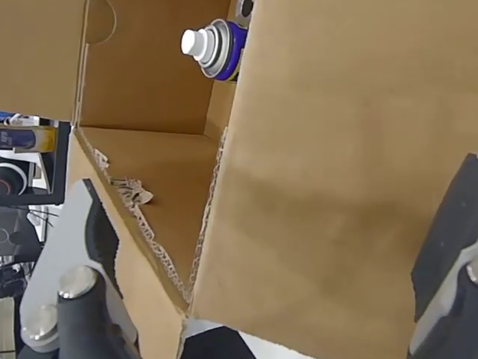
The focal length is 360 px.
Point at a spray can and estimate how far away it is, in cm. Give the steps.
Location: (217, 45)
Endpoints: (205, 75), (218, 20)
Apparent size = sqrt((218 - 205)**2 + (75 - 20)**2) = 57 px
Actual size ~ 4.1 cm
Depth = focal length * actual size / apparent size = 360 * 4.1 / 57 = 25.9 cm
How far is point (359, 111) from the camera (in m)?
0.133
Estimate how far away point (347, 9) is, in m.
0.125
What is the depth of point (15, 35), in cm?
34.7
